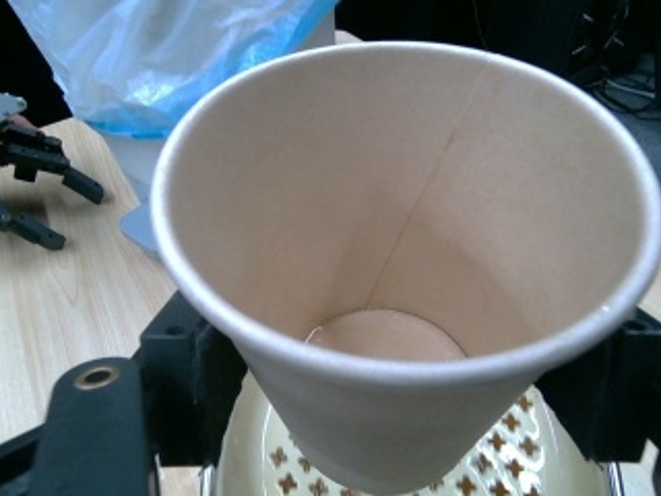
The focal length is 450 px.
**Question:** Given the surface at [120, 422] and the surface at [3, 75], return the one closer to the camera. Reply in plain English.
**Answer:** Between the surface at [3, 75] and the surface at [120, 422], the nearer to the camera turns out to be the surface at [120, 422].

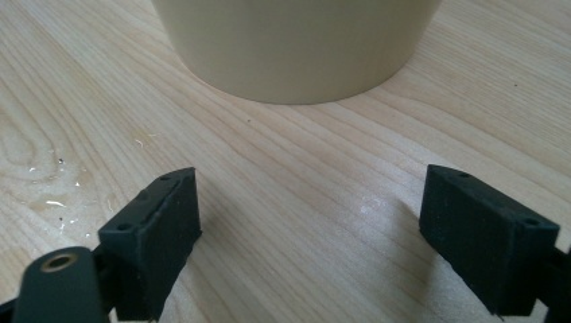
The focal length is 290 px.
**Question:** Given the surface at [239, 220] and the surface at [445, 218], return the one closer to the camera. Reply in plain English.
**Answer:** Between the surface at [445, 218] and the surface at [239, 220], the nearer to the camera turns out to be the surface at [445, 218].

